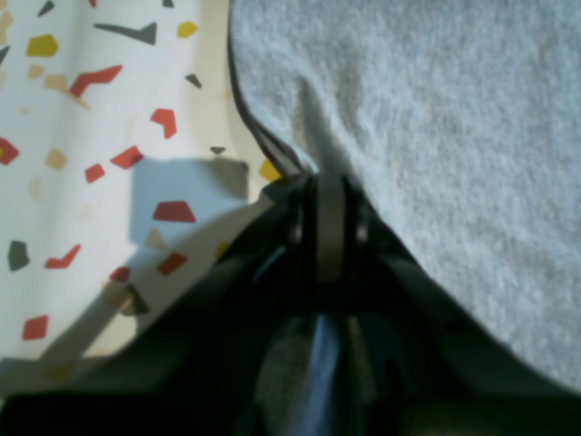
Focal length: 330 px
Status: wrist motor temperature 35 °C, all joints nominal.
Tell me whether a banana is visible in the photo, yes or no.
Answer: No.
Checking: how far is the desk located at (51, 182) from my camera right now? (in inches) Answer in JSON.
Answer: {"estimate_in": 5.1}
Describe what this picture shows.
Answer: A close-up shows dark, blurry gripper fingers at a piece of heathered grey-blue fabric lying on a white surface speckled with red, yellow, tan and grey chips.
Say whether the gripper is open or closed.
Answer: It looks closed.
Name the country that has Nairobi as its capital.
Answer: Nairobi is the capital of Kenya.
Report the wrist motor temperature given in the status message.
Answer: The wrist motor temperature is 35 °C.
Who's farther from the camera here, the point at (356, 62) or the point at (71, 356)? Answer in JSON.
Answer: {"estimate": "point at (356, 62)"}
